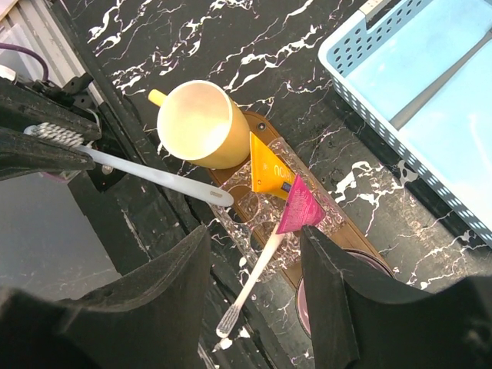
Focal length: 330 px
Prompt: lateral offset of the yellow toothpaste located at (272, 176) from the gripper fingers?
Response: Right: 1.9 cm

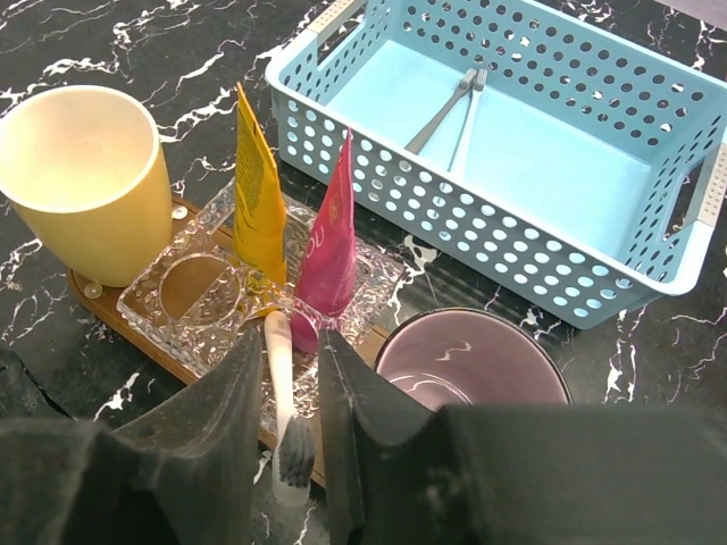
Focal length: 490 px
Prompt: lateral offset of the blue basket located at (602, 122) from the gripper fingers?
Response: Right: 27.7 cm

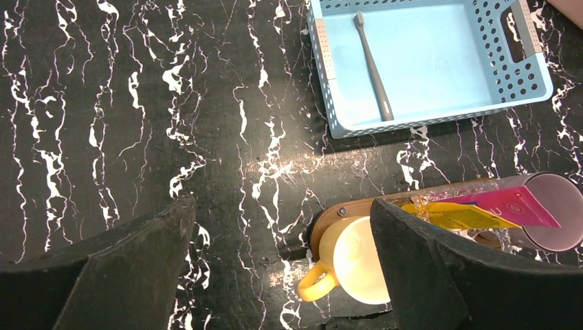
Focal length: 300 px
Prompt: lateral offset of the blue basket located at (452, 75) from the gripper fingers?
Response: Right: 26.2 cm

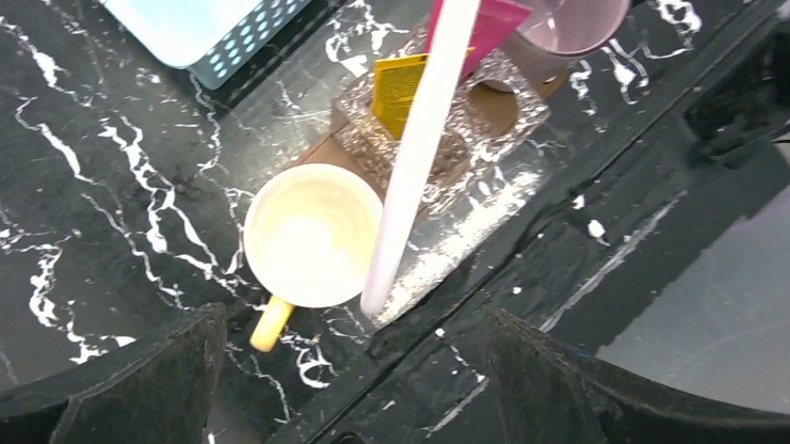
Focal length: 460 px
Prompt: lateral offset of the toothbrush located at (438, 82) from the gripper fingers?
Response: Right: 2.0 cm

